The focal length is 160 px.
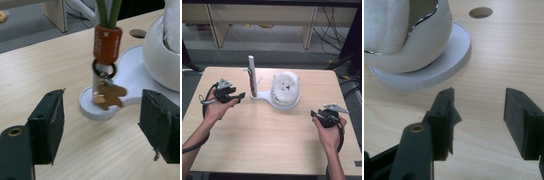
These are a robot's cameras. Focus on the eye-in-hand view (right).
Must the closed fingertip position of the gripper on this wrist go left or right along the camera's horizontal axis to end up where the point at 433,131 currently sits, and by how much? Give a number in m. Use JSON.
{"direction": "left", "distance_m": 0.026}

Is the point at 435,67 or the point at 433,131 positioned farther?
the point at 435,67

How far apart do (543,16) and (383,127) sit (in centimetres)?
32.3

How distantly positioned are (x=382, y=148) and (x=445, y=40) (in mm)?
144

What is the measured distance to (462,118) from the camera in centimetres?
18.8

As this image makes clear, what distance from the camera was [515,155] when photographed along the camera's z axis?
151 millimetres

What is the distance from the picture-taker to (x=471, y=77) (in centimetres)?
22.7

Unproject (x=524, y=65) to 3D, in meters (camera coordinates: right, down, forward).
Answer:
(0.099, -0.034, 0.224)

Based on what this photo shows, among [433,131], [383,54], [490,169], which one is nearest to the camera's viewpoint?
[433,131]

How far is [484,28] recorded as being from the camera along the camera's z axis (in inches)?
11.74

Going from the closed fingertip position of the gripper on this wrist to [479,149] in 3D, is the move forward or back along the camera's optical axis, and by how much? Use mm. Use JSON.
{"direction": "forward", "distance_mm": 51}

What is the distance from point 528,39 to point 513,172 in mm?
207

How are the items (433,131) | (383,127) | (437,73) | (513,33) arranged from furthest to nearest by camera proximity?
(513,33) → (437,73) → (383,127) → (433,131)

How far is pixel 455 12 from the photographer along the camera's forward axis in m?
0.355

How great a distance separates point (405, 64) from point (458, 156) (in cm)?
11.8

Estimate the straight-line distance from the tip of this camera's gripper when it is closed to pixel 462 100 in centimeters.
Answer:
9.4

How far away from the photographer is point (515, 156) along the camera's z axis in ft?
0.495

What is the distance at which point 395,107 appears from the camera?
0.713 ft

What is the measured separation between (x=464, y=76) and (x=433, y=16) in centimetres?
8.9

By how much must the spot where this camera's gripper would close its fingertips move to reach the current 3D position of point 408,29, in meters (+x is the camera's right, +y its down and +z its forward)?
(-0.061, -0.066, 0.052)

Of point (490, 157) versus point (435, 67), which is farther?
point (435, 67)

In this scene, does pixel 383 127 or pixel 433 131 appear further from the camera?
pixel 383 127

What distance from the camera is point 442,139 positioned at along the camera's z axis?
76 millimetres

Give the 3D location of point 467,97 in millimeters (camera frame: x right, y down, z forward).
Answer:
(18, 10, 206)

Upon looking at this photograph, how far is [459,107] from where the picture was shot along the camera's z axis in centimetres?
19.8

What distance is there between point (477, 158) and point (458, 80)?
10.8 centimetres

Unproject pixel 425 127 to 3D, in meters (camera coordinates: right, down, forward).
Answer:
(-0.012, 0.016, 0.071)
